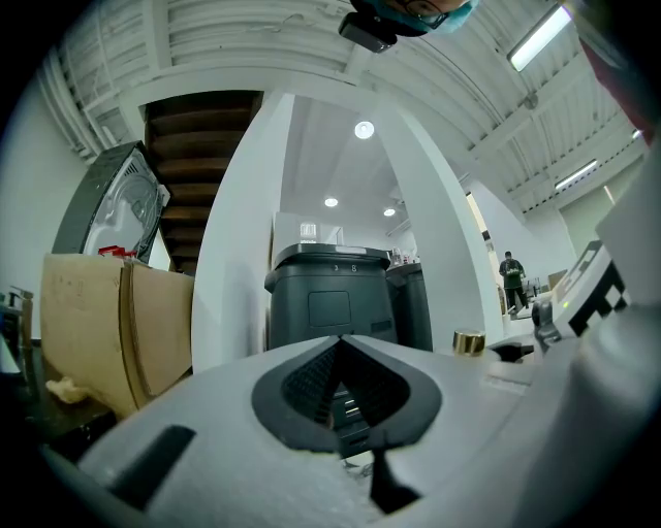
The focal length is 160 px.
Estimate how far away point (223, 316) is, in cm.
37.6
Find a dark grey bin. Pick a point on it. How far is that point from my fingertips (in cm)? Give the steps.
Where the fingertips would meet: pixel (346, 333), depth ≈ 11.0 cm
Dark grey bin: pixel (326, 290), depth ≈ 56.5 cm
Ahead = object depth − fingertip depth = 56.5 − 11.0 = 45.5 cm
Right of the fingertips ≈ -3.9 cm
Down from the fingertips ≈ 5.2 cm
Distance = √(ahead² + right² + down²) = √(45.5² + (-3.9)² + 5.2²) = 46.0 cm
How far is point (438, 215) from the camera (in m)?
0.577
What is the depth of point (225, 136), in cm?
106.4
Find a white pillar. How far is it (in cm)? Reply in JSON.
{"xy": [230, 297], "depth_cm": 44.2}
